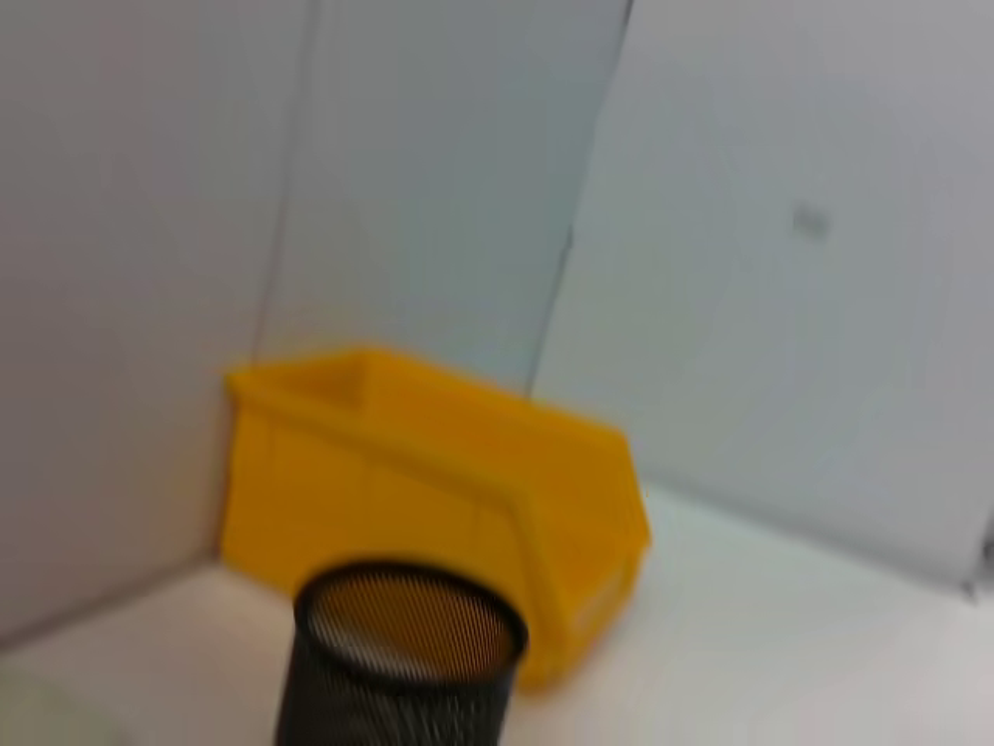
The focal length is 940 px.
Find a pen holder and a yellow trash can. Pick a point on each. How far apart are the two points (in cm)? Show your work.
Pen holder: at (404, 651), depth ≈ 37.4 cm
Yellow trash can: at (435, 498), depth ≈ 45.9 cm
Gap across the image ≈ 5.0 cm
Depth gap = 45.9 − 37.4 = 8.5 cm
Straight-line distance = √(gap across the image² + depth gap²) = √(5.0² + 8.5²) = 9.9 cm
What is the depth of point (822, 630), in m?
0.630
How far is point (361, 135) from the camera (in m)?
0.540
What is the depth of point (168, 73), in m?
0.407
